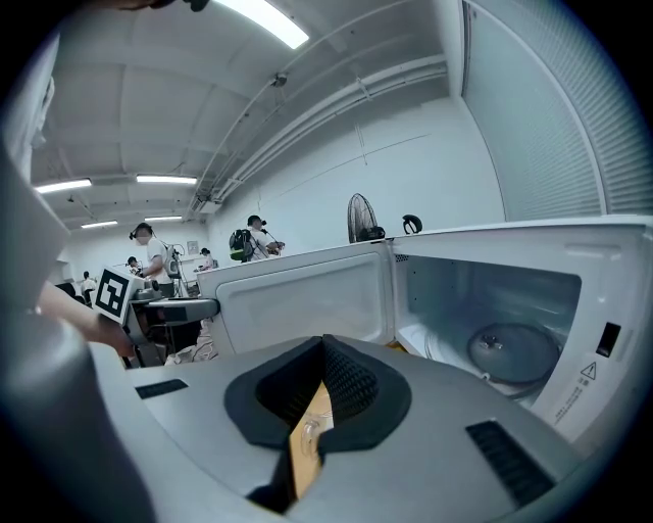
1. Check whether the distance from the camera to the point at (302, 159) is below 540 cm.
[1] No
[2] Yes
2
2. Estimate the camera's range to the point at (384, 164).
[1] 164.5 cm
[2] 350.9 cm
1
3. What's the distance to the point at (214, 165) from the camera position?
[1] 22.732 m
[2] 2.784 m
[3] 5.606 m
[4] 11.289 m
2
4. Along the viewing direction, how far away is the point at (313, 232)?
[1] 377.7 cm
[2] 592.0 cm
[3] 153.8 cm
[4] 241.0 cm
4
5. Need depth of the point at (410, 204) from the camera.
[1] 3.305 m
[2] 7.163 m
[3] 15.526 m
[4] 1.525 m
4
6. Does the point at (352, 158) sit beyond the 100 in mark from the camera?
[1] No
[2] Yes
1
